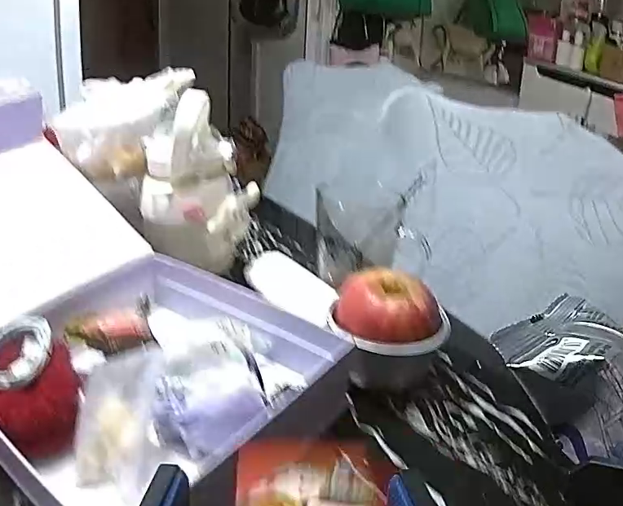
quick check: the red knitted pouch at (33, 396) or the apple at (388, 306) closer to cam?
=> red knitted pouch
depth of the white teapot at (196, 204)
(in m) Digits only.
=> 0.465
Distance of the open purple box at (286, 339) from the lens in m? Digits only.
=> 0.385
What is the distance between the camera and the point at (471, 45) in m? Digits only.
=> 2.348
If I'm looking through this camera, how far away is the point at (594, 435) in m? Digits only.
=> 0.130
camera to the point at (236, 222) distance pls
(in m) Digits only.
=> 0.493
